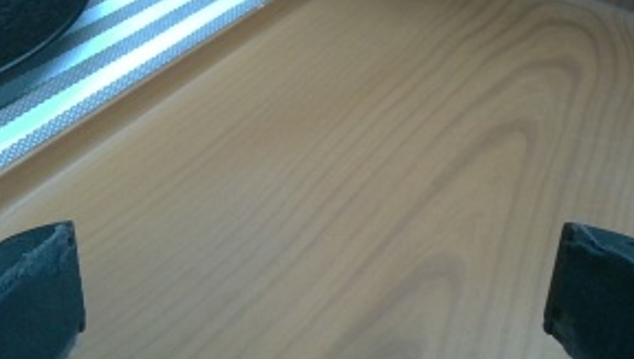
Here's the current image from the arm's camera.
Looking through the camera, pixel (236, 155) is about 0.196 meters away.
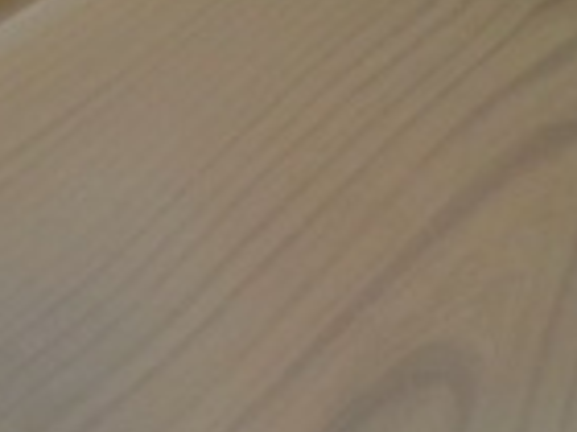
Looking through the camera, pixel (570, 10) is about 0.293 meters away.
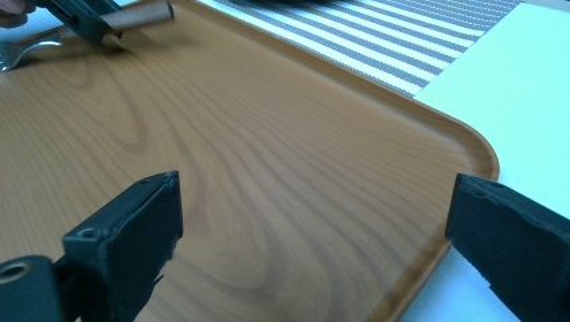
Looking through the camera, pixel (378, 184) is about 0.159 meters away.
